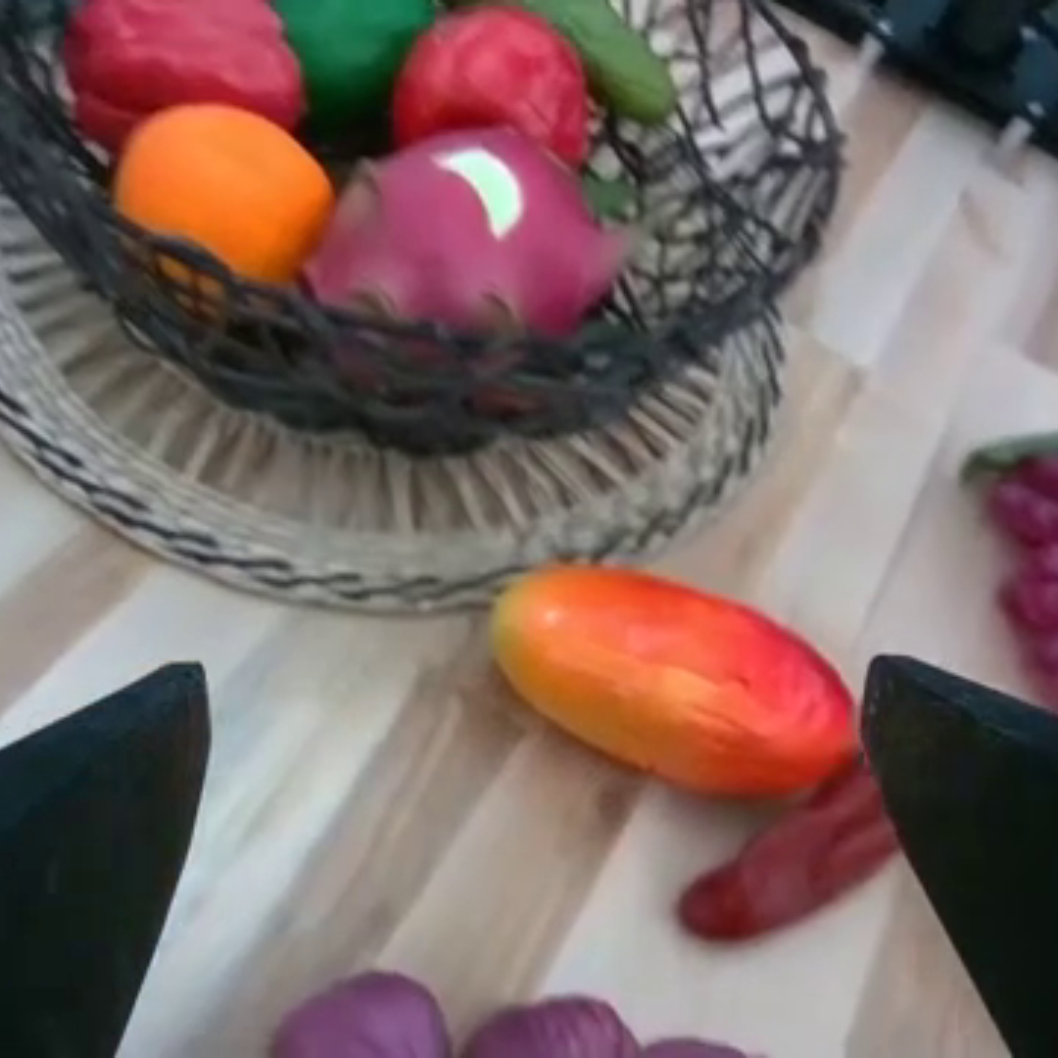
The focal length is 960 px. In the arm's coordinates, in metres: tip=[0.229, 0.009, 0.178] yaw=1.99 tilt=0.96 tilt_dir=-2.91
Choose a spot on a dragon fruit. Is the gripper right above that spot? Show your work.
Dragon fruit: at (471, 248)
Going straight down, the gripper lands at: (312, 977)
Offset right in the image ~ 0.020 m
Offset up in the image ~ 0.192 m
Image right, in the arm's axes = (cos(yaw), sin(yaw)) = (cos(1.99), sin(1.99)) = (-0.407, 0.913)
Image up, in the arm's axes = (-sin(yaw), cos(yaw)) = (-0.913, -0.407)
Move = offset right * image right + offset up * image up = 0.020 * (-0.407, 0.913) + 0.192 * (-0.913, -0.407) = (-0.183, -0.060) m
Goal = tip + move = (0.229, 0.009) + (-0.183, -0.060) = (0.046, -0.051) m
Length of the move = sqrt((-0.183)**2 + (-0.060)**2) = 0.193 m
Lined up (within 0.02 m)? 0.193 >= 0.02, so no
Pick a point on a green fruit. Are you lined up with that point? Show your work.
Green fruit: at (345, 42)
Going straight down, the gripper lands at: (312, 977)
Offset right in the image ~ -0.024 m (measured in the arm's xy plane; from this camera angle, the point appears right of the landing spot)
Offset up in the image ~ 0.339 m
Image right, in the arm's axes = (cos(yaw), sin(yaw)) = (cos(1.99), sin(1.99)) = (-0.407, 0.913)
Image up, in the arm's axes = (-sin(yaw), cos(yaw)) = (-0.913, -0.407)
Move = offset right * image right + offset up * image up = -0.024 * (-0.407, 0.913) + 0.339 * (-0.913, -0.407) = (-0.300, -0.160) m
Goal = tip + move = (0.229, 0.009) + (-0.300, -0.160) = (-0.071, -0.151) m
Length of the move = sqrt((-0.300)**2 + (-0.160)**2) = 0.340 m
Lined up (within 0.02 m)? 0.340 >= 0.02, so no
